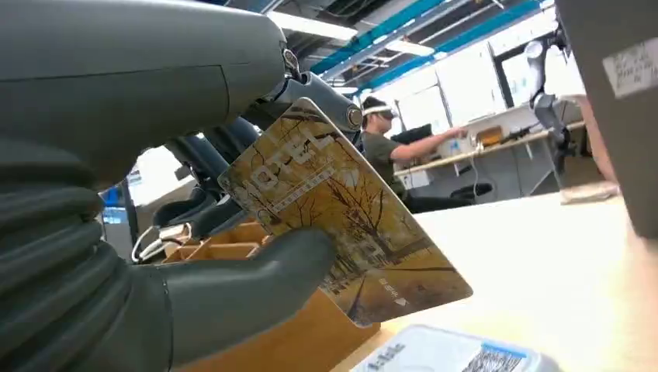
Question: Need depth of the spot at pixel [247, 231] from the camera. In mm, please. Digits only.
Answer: 279

